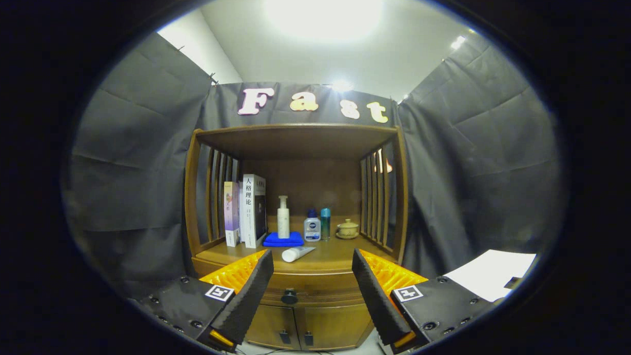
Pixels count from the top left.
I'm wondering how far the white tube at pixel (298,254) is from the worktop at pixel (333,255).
around 10.7 cm
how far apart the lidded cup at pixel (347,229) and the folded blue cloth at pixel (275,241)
around 26.4 cm
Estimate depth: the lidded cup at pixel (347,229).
around 58.6 cm
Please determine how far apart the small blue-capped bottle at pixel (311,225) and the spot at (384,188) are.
around 28.8 cm
